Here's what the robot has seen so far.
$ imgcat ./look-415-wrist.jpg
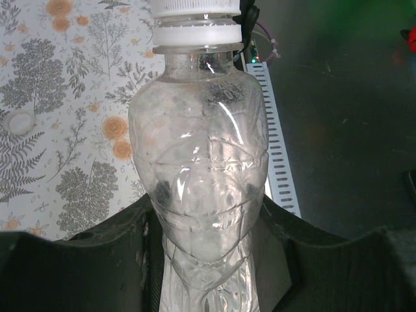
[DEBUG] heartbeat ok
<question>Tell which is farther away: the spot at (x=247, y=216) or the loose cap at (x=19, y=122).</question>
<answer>the loose cap at (x=19, y=122)</answer>
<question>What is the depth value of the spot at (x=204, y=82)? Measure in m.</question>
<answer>0.082 m</answer>
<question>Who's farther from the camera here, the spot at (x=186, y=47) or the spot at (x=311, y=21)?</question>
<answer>the spot at (x=311, y=21)</answer>
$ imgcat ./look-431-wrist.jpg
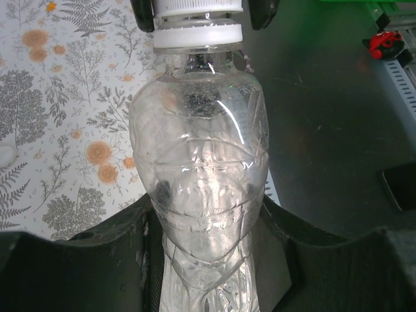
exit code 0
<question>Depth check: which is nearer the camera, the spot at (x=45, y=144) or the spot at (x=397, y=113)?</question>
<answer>the spot at (x=45, y=144)</answer>
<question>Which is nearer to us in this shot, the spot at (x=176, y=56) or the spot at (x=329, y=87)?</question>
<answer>the spot at (x=176, y=56)</answer>
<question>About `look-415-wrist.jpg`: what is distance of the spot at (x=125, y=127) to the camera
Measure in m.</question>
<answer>0.417 m</answer>
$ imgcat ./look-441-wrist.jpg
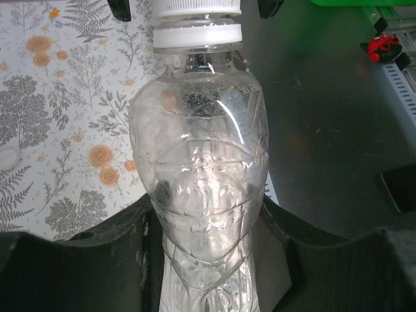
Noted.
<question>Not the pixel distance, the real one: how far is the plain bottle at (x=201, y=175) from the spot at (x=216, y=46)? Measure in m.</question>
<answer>0.041 m</answer>
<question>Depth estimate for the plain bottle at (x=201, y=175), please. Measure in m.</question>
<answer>0.081 m</answer>
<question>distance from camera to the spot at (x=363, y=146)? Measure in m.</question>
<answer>0.486 m</answer>
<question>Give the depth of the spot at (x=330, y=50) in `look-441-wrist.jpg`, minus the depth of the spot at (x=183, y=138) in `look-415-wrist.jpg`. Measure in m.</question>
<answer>0.496 m</answer>
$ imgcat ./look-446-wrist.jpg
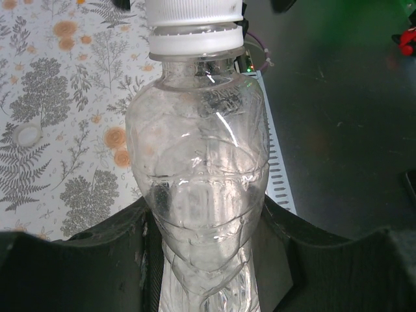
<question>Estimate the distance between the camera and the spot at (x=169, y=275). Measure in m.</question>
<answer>0.107 m</answer>
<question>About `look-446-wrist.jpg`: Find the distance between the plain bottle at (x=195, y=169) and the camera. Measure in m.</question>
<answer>0.078 m</answer>
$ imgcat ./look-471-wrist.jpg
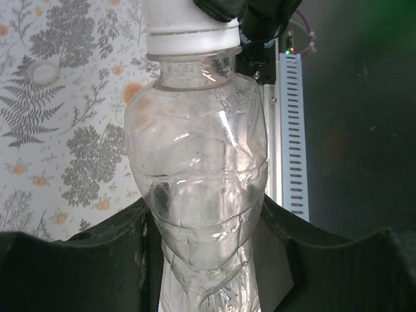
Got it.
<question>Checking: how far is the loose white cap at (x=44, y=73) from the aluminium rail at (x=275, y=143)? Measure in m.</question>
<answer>0.387 m</answer>
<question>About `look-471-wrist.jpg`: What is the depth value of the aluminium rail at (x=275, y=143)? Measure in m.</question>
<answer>0.406 m</answer>
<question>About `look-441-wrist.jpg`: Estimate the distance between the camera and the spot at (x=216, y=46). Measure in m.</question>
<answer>0.079 m</answer>
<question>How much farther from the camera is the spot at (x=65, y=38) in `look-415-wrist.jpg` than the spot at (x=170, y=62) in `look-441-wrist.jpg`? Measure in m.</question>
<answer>0.379 m</answer>
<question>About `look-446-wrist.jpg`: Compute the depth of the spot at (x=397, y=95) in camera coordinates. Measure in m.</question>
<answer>0.498 m</answer>
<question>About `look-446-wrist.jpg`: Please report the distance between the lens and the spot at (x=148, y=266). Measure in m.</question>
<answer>0.097 m</answer>
